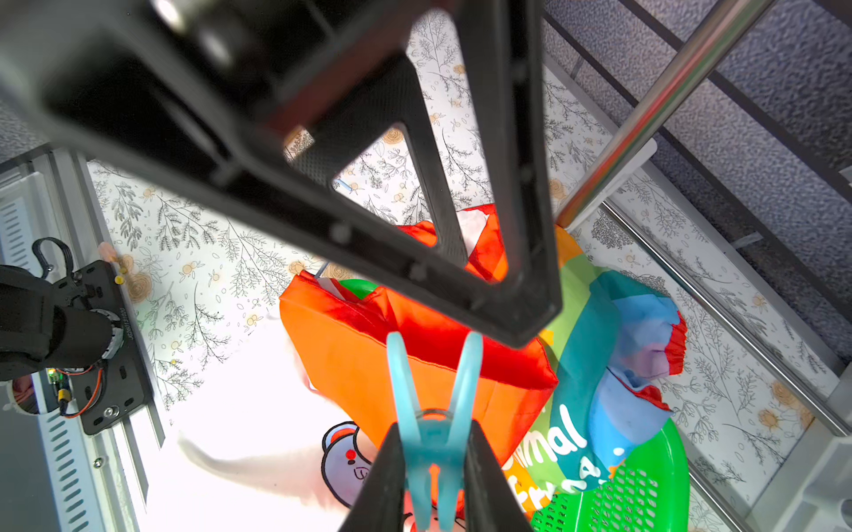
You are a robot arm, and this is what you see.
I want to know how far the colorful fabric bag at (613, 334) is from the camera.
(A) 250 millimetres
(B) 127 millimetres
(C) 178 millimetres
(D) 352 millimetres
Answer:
(A) 250 millimetres
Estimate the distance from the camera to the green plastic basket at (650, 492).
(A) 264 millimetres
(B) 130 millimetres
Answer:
(A) 264 millimetres
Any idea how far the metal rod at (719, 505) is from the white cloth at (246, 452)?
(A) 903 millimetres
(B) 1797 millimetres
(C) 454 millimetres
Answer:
(C) 454 millimetres
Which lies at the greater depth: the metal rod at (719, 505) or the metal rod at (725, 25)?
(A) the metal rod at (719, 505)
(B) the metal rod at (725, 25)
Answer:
(A) the metal rod at (719, 505)
